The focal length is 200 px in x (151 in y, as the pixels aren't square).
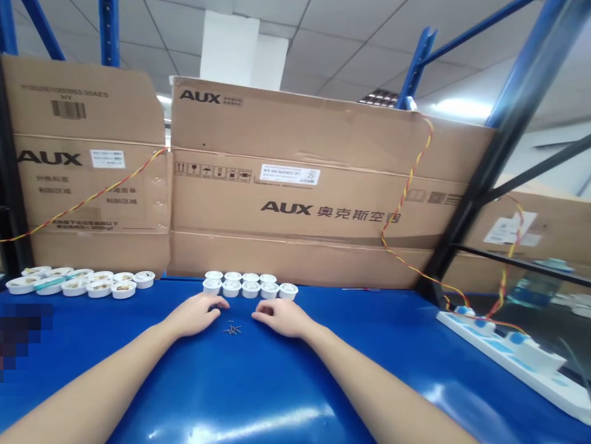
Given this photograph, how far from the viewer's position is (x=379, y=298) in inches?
26.43

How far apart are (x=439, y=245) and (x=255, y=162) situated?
25.06 inches

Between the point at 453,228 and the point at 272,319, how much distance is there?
2.026 feet

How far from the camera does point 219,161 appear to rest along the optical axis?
442mm

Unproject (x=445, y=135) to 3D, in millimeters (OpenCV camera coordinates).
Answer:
(350, -278, 581)

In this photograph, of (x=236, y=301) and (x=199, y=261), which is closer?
(x=236, y=301)

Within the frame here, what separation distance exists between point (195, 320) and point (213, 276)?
0.593ft

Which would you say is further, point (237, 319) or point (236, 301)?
point (236, 301)

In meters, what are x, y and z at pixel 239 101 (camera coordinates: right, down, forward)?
(-0.119, -0.338, 0.405)

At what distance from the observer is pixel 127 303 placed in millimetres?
399

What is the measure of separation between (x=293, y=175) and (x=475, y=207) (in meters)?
0.525

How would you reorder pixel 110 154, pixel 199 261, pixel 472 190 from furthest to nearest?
pixel 472 190 → pixel 199 261 → pixel 110 154

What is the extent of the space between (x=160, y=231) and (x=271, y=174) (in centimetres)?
33.8

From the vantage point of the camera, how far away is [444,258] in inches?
28.43

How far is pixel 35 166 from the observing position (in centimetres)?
31.5

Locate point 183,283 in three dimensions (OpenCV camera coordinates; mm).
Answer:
(-314, 230, 502)

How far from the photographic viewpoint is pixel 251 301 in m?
0.485

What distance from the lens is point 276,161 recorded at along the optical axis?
475 millimetres

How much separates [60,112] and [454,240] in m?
1.063

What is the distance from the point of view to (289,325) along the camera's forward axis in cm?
37.1

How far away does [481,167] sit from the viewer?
0.647m

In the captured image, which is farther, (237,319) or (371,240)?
(371,240)

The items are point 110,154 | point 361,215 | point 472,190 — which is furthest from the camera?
point 472,190
